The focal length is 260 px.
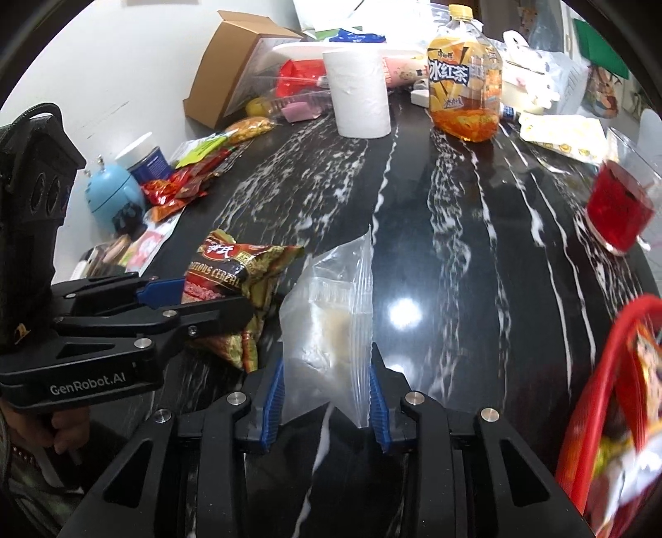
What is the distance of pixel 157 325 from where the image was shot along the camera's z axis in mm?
89

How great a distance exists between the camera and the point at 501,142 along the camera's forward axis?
0.257m

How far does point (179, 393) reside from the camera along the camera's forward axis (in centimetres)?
14.5

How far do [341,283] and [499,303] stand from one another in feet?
0.363

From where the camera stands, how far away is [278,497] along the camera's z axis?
0.100 m

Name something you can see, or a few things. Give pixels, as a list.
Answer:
- brown cardboard box [231,62]
- clear zip-top plastic bag [331,315]
- red plastic basket [596,393]

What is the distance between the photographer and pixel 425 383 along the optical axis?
0.408 feet

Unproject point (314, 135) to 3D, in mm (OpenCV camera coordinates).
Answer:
(-16, -222, 338)

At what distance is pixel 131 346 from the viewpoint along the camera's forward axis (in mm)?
71

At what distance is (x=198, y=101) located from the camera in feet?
1.221

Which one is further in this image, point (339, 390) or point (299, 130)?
point (299, 130)

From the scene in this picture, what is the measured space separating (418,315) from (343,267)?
63mm

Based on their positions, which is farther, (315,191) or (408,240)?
(315,191)

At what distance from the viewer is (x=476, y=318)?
13.8 cm

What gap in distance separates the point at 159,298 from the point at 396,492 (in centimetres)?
17.8

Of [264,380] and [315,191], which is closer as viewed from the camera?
[264,380]

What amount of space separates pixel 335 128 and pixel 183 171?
0.780ft

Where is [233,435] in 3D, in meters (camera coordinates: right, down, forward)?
(-0.026, 0.044, 0.060)
